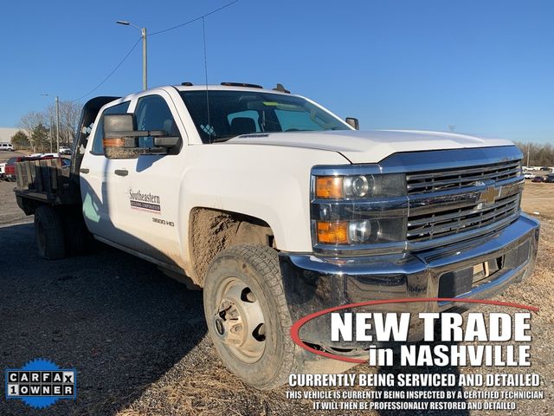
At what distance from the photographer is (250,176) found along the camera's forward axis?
277cm

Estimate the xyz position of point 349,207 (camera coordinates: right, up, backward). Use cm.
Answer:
(36, 0, -230)

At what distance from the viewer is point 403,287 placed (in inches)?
88.7

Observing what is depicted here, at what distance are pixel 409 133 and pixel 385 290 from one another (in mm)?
1258

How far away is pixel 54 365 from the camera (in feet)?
10.4

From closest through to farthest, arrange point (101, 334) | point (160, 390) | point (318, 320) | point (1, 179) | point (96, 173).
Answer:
point (318, 320) < point (160, 390) < point (101, 334) < point (96, 173) < point (1, 179)

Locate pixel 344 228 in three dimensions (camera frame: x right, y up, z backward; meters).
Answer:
(0.33, -0.10, -2.33)

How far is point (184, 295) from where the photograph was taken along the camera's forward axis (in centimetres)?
476

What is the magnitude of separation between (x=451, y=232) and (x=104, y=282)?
396 cm

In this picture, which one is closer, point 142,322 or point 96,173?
point 142,322

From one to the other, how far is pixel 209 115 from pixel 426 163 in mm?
1894

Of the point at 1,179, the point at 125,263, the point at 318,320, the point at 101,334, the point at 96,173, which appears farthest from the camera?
the point at 1,179

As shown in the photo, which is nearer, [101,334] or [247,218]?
[247,218]

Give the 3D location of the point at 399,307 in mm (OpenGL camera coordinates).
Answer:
(597, -483, -2271)

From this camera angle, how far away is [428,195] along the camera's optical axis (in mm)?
2451

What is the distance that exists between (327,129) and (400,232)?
206cm

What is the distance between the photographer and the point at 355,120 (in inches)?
199

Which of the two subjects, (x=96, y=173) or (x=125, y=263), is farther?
(x=125, y=263)

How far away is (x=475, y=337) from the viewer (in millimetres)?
3418

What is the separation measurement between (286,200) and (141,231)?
2001 millimetres

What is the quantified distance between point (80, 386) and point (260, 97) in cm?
275

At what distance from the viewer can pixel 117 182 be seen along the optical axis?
438 cm

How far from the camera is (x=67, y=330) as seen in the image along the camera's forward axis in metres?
3.81
